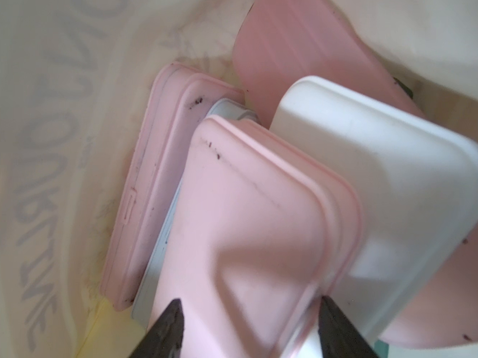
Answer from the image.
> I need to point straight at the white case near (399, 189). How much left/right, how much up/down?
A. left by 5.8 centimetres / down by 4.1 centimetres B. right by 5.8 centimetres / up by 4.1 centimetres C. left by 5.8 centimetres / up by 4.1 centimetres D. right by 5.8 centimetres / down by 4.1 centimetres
B
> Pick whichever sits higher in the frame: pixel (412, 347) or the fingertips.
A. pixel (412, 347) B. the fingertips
B
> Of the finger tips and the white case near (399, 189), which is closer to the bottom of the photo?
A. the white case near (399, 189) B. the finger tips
B
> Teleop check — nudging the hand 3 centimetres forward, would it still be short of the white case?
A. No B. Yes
A
